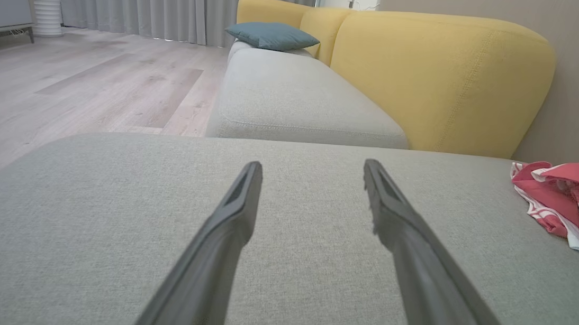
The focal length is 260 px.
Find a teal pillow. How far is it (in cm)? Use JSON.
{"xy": [272, 36], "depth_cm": 160.7}
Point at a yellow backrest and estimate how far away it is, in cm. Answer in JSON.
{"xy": [453, 72], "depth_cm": 66.8}
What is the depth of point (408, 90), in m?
0.837
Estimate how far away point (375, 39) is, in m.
1.096
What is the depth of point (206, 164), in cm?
36.3
